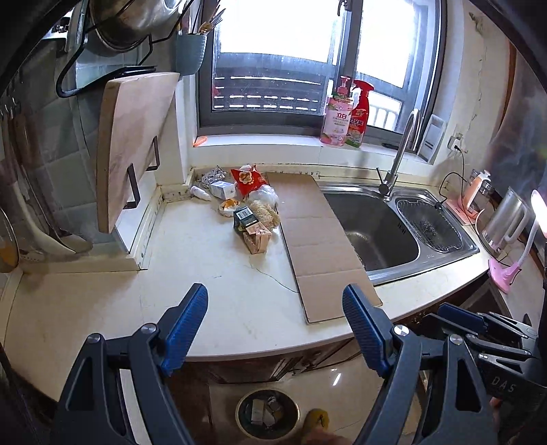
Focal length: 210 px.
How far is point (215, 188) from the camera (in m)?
0.549
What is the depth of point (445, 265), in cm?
46.7
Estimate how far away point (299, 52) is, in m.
0.547
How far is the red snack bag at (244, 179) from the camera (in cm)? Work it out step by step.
Actual span ≈ 6.4 cm
Opposite edges: (237, 184), (257, 171)
Apparent span = √((257 − 237)² + (184 − 171)²) = 24 px
Depth = focal length × actual span ÷ apparent span = 210 × 6.4 ÷ 24 = 56.0 cm
